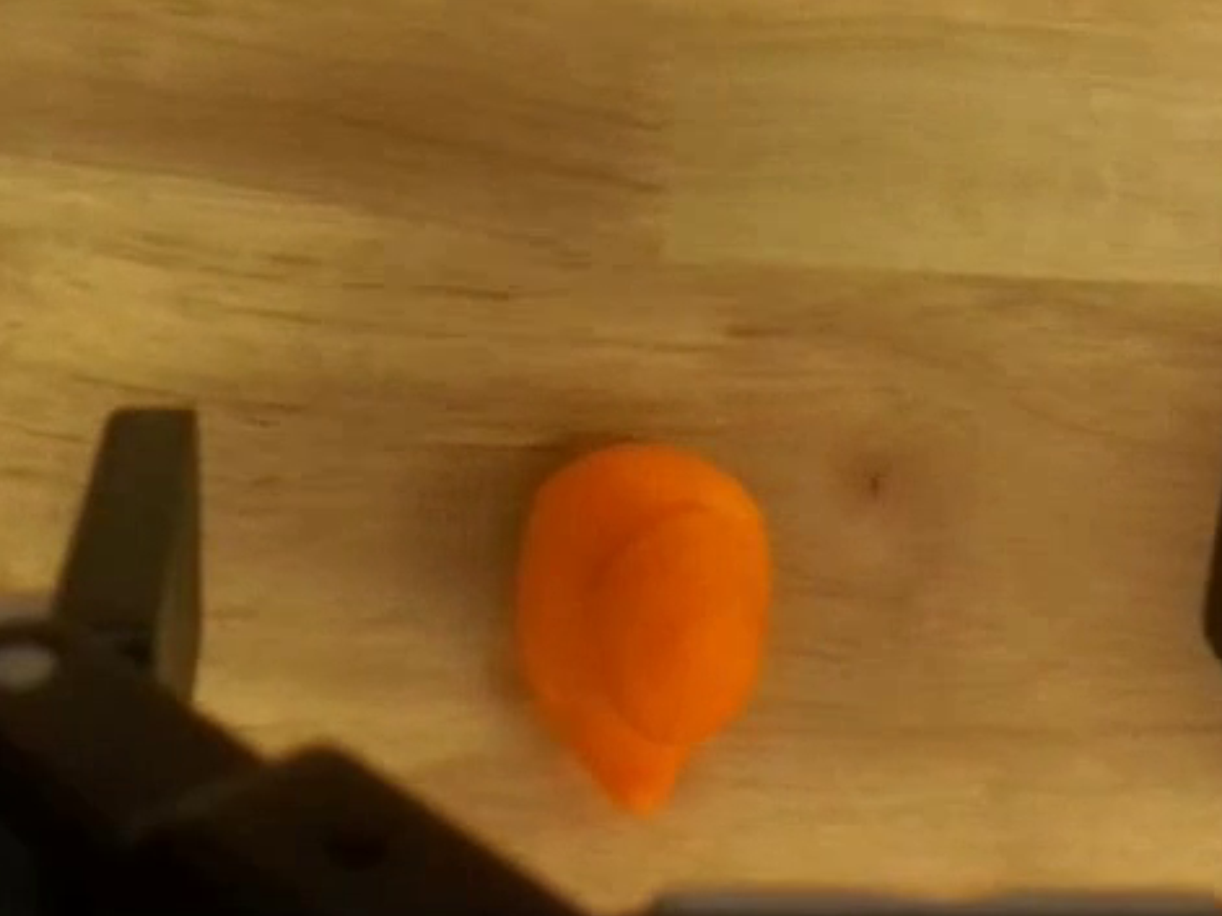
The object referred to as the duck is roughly 5.3 cm long.
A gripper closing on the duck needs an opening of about 3.7 cm.
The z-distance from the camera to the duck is 26.6 cm.
